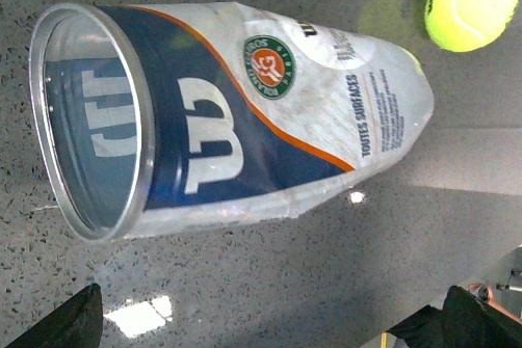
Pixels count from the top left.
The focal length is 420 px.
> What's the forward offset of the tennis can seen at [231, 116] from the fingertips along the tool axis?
Roughly 5.2 centimetres
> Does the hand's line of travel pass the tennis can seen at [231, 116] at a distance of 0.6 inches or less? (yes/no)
No
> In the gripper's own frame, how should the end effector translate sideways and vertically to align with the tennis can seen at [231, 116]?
0.9 centimetres to the left, then 3.1 centimetres up
